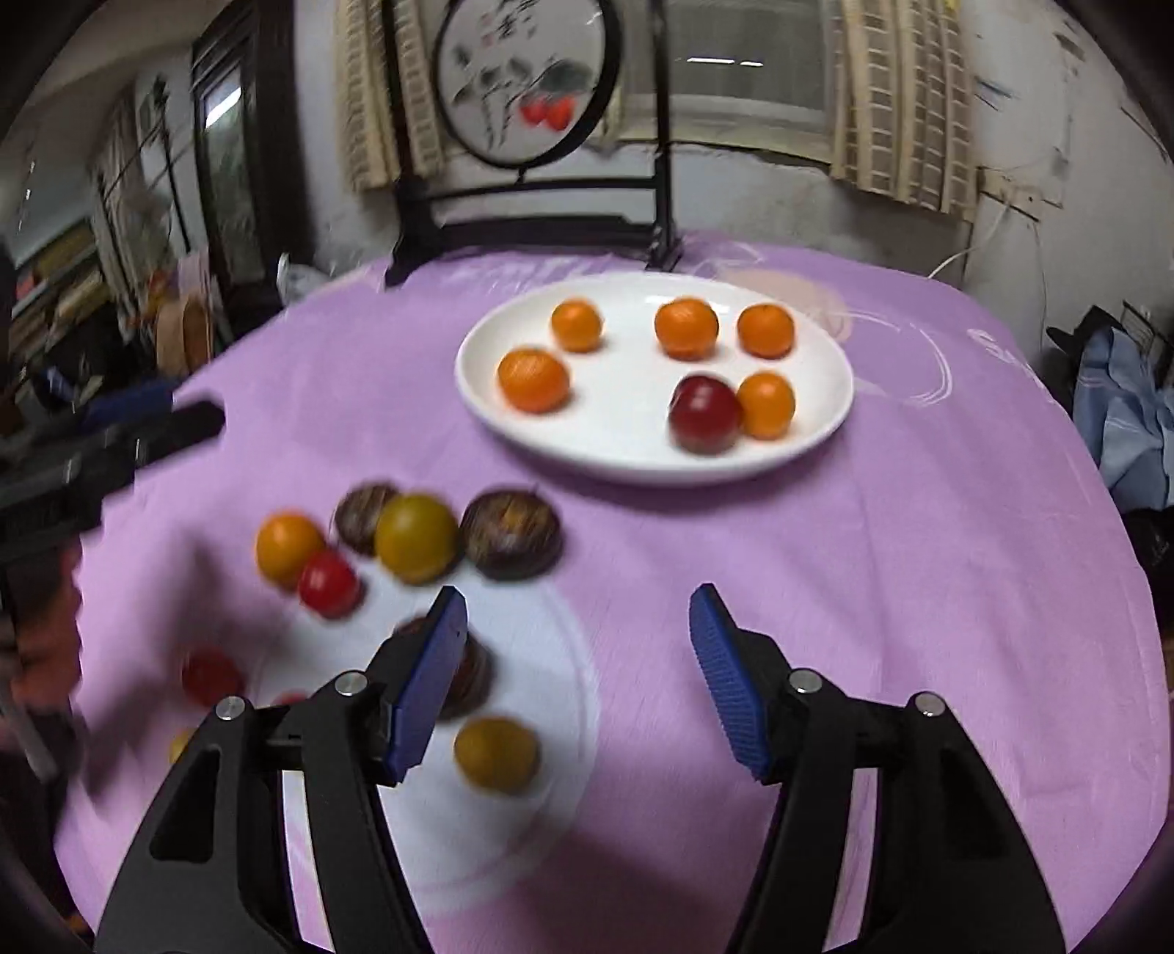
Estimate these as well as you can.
**A scan reads the image's pixels row by row starting from the bottom. Which does it reach first, the round dark brown mottled fruit at pixel [511, 531] or the orange fruit at pixel [536, 382]?**
the round dark brown mottled fruit

**Turn the image a quarter turn counterclockwise. Which of the orange fruit at pixel [536, 382] or the round dark brown mottled fruit at pixel [511, 531] would then be further left?**
the orange fruit

